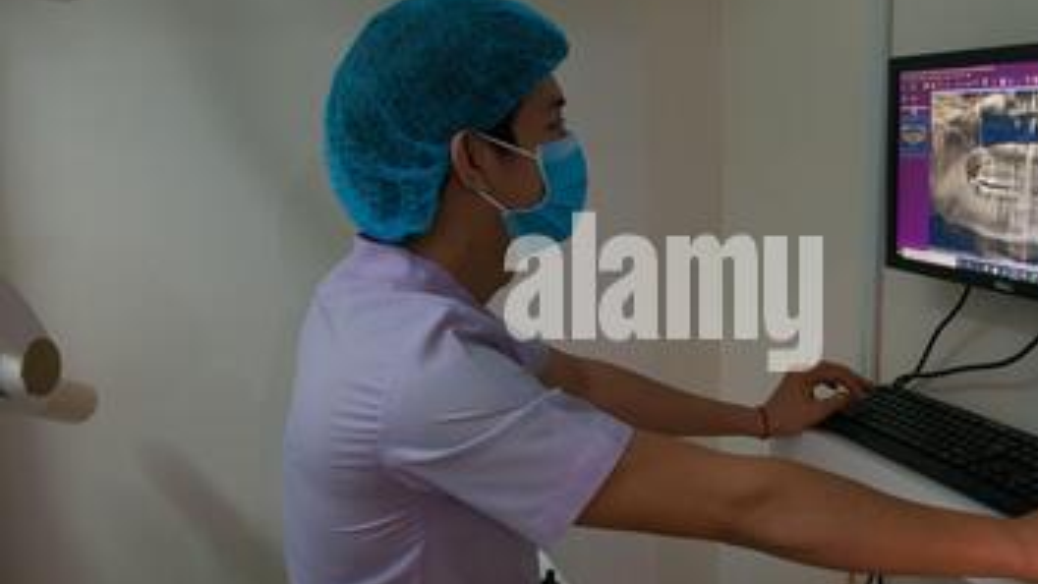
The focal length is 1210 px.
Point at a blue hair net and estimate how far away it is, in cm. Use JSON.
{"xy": [426, 98], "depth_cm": 125.7}
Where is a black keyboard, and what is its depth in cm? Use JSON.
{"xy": [989, 464], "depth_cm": 130.4}
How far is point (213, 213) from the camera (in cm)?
192.0
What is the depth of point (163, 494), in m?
1.968
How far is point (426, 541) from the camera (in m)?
1.212
